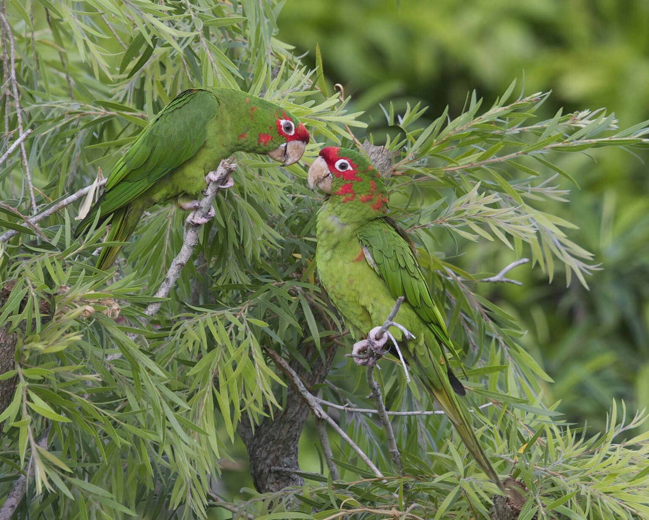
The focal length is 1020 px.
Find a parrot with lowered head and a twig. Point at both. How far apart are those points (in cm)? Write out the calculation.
Parrot with lowered head: at (381, 279), depth: about 94.0 cm
Twig: at (186, 249), depth: about 85.6 cm
Difference across the image: about 17.1 cm
Depth difference = 94.0 - 85.6 = 8.4 cm
Distance = sqrt(difference across the image^2 + depth difference^2) = sqrt(17.1^2 + 8.4^2) = 19.1 cm
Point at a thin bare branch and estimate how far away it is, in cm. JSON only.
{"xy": [389, 413], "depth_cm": 86.3}
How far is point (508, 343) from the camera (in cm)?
96.7
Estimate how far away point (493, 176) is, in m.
0.94
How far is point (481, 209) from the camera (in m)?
0.89
